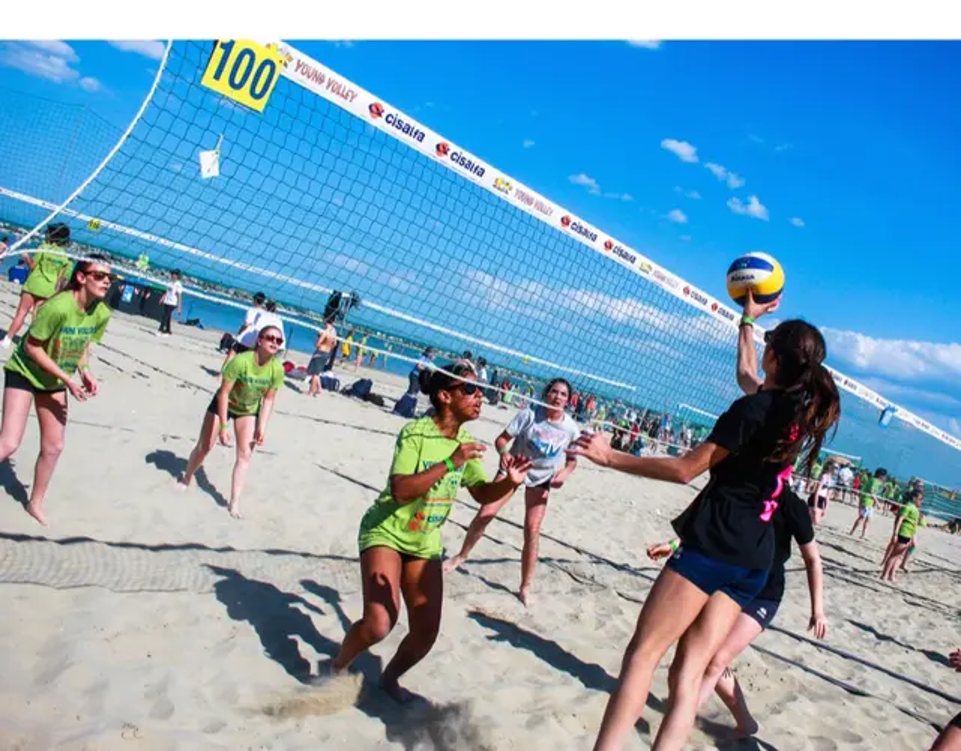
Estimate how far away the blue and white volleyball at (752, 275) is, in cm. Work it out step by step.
Endpoints: (726, 278), (785, 278)
True size ≈ 28.5 cm
Size in the image = 785 - 726 = 59 px
Focal length ≈ 730 px
Depth = focal length * true size / size in the image = 730 * 28.5 / 59 = 352.6 cm
